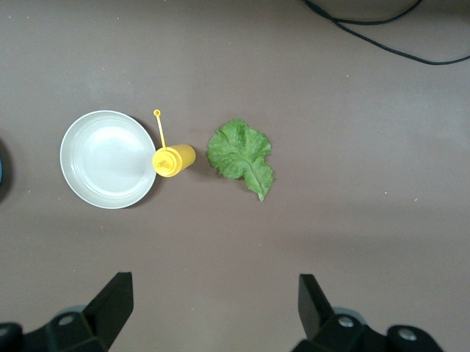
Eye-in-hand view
remaining end effector advance to the green lettuce leaf at [241, 155] in centimeters? Number only. 41.5
Need to align with the yellow squeeze bottle at [173, 158]: what's my horizontal and vertical correction in centimeters? left by 8.3, up by 5.6
sideways and vertical correction to aim the gripper at the green lettuce leaf at [241, 155] in centimeters? right by 2.5, up by 5.5
Suppose you drive the end effector forward by 20 centimetres. Would you still come up short of the yellow squeeze bottle at [173, 158]? (yes/no) Yes.
